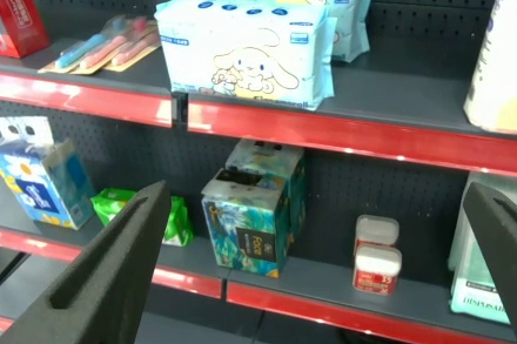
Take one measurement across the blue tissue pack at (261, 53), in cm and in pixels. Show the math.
Actual span ≈ 20.5 cm
Opposite edges: (162, 45), (330, 59)
Apparent span = sqrt((330 - 162)^2 + (59 - 45)^2) = 169 px
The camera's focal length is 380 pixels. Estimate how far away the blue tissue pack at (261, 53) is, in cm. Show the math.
Distance from the camera = focal length * actual span / apparent span = 380 * 20.5 / 169 = 46.1 cm
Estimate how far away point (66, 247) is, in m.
0.815
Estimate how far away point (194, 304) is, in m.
1.103
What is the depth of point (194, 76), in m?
0.480
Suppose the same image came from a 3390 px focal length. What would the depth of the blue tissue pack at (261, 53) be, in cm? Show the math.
Distance from the camera = focal length * actual span / apparent span = 3390 * 20.5 / 169 = 411.2 cm
